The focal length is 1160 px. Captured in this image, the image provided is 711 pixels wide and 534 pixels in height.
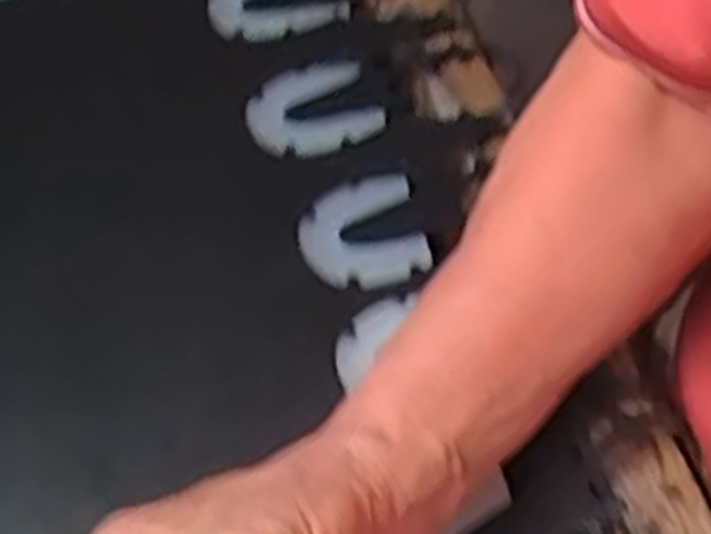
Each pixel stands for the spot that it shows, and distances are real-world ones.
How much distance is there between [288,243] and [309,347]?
0.187 ft

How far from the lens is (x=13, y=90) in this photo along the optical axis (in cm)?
60.2

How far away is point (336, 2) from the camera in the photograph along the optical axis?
612 mm

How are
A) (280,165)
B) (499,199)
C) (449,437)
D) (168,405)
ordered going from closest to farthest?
1. (449,437)
2. (499,199)
3. (168,405)
4. (280,165)

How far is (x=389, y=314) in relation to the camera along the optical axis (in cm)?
48.1

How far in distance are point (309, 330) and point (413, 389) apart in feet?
0.371

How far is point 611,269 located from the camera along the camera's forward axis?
0.412 m

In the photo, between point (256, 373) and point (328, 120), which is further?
point (328, 120)

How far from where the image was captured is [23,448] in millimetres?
462

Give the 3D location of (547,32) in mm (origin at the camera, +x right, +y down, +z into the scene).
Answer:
(347, -424, 2088)

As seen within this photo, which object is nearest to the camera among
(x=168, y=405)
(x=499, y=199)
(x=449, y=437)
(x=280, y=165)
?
(x=449, y=437)

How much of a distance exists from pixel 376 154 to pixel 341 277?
7.4 cm

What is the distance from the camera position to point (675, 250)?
0.421 m

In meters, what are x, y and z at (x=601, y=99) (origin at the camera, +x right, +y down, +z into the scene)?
(0.093, -0.063, 0.435)

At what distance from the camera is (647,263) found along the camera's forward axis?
41.7cm

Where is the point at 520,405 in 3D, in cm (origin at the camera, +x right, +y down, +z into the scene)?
(5.6, 4.7, 39.3)

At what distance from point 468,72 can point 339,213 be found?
0.118 metres

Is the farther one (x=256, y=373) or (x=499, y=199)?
(x=256, y=373)

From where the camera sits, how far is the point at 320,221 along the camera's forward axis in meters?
0.514

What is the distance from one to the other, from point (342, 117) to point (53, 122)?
15.3cm

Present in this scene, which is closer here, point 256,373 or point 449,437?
point 449,437

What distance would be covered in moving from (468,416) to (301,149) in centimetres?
20.7

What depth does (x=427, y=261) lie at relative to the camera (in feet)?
1.641
